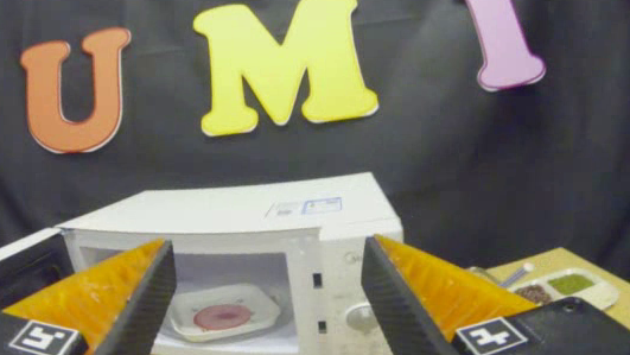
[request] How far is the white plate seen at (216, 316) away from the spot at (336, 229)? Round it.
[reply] 11 in.
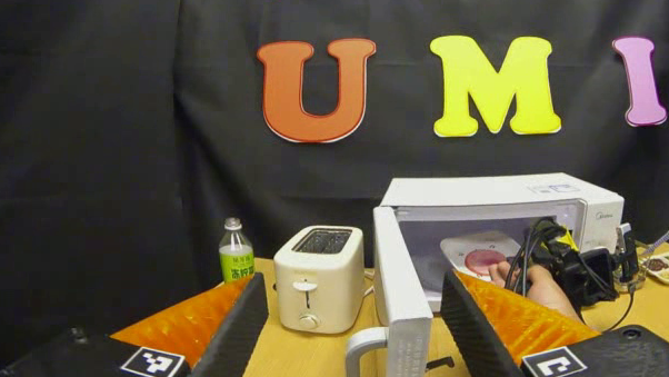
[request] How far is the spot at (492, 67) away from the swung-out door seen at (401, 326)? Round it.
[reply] 31 in.
